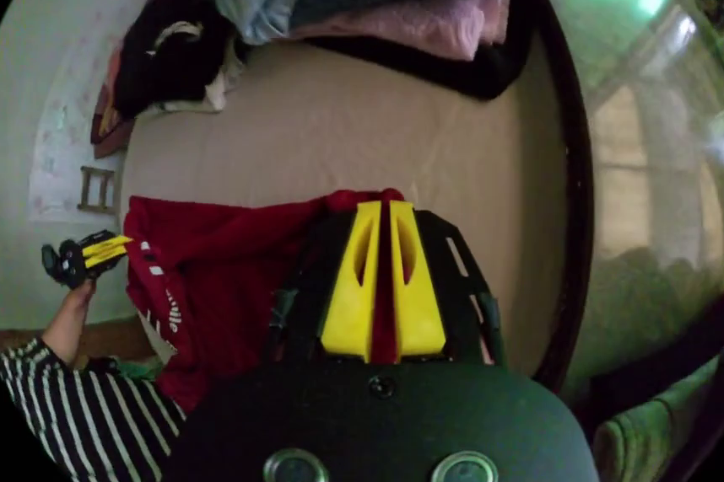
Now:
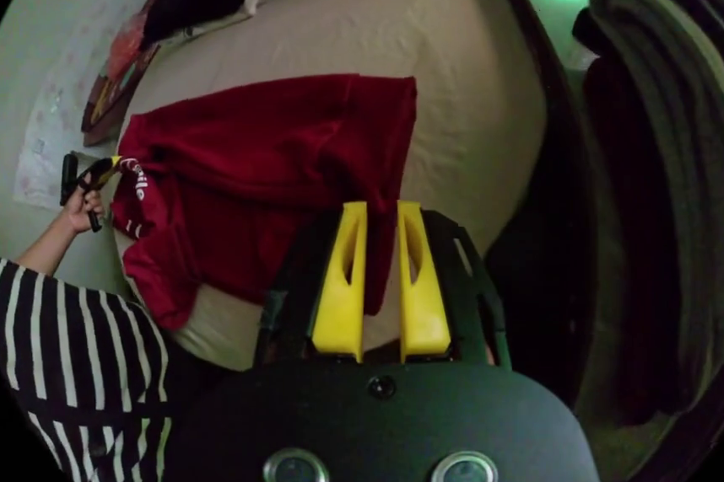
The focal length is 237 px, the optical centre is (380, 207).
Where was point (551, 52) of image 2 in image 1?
[571, 347]
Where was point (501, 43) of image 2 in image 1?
[529, 270]
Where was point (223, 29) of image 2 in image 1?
[194, 115]
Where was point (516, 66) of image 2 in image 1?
[534, 310]
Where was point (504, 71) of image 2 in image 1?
[514, 319]
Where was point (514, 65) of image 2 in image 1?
[531, 309]
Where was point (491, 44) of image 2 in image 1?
[515, 272]
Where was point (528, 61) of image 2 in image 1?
[552, 302]
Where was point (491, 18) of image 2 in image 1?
[532, 213]
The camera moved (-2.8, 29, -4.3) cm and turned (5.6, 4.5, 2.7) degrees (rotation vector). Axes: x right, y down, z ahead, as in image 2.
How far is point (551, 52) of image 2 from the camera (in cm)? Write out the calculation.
In image 1: (571, 347)
Lens distortion: too large to triangulate
Depth by eye ≈ 18.3 cm
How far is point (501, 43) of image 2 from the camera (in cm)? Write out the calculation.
In image 1: (529, 270)
Lens distortion: too large to triangulate
Depth by eye ≈ 24.5 cm
